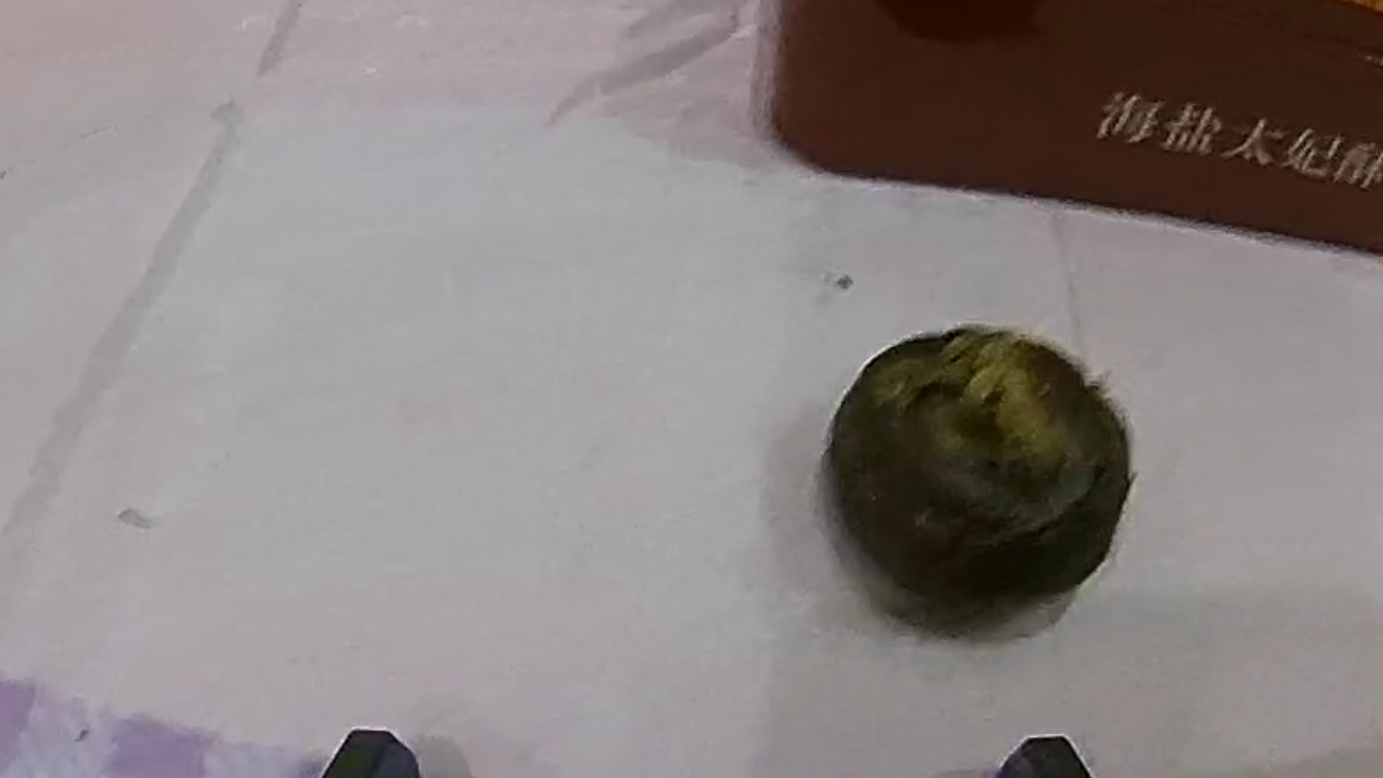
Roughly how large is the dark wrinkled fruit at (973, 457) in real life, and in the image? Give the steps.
True size: about 3.6 cm
Edge pixels: (921, 334), (1037, 606)
Size in pixels = sqrt((1037 - 921)^2 + (606 - 334)^2) = 296 px
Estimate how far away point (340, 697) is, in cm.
12.7
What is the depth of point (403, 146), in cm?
17.9
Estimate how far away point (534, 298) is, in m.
0.161
